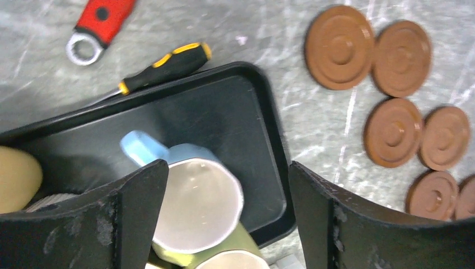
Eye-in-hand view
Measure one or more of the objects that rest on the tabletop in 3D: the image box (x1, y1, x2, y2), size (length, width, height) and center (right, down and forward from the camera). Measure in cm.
1. black yellow screwdriver: [88, 43, 212, 106], [13.7, 2.8, 2.8], [-9.4, -6.2, 26.6] cm

